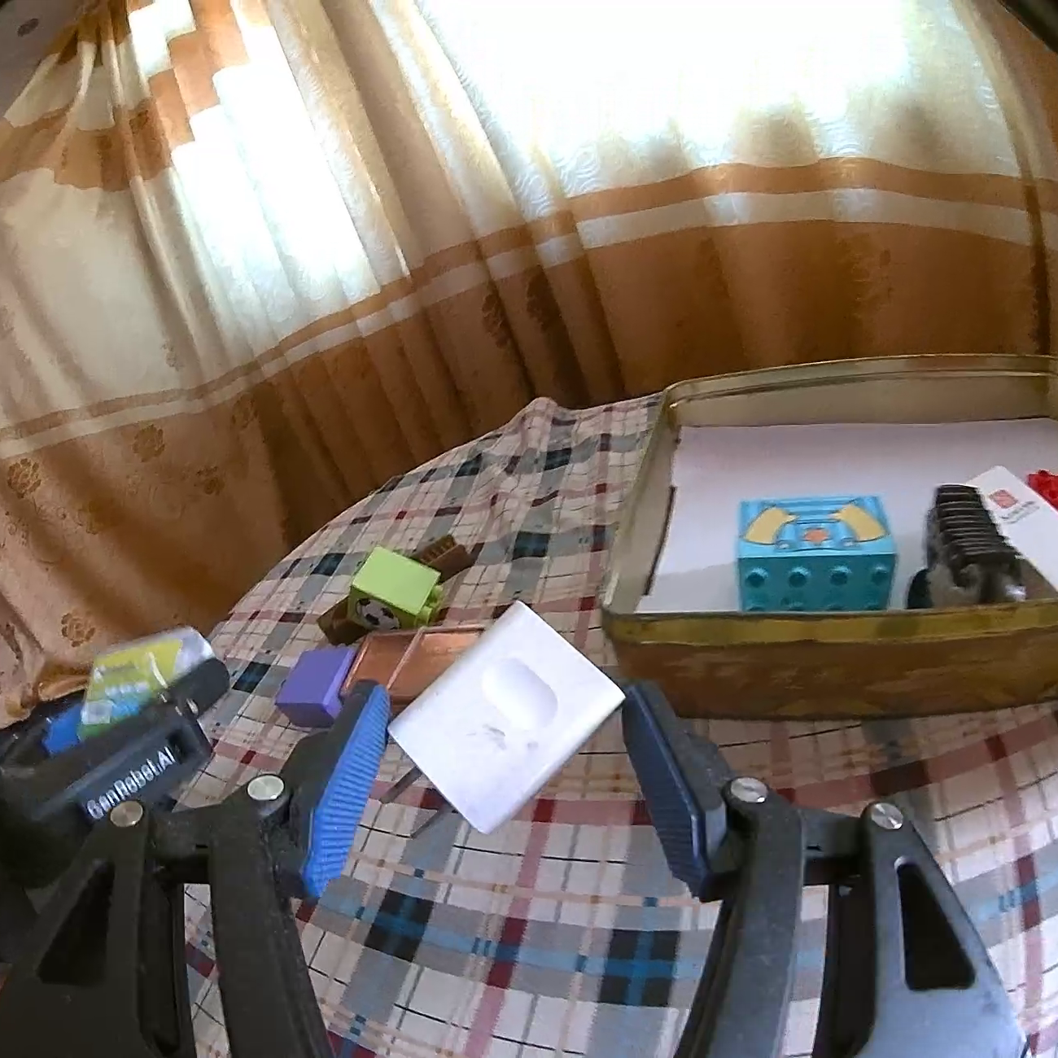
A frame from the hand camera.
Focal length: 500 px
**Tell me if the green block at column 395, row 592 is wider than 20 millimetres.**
Yes

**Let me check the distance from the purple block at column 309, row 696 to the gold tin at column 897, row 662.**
244 millimetres

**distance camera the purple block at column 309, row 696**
227 millimetres

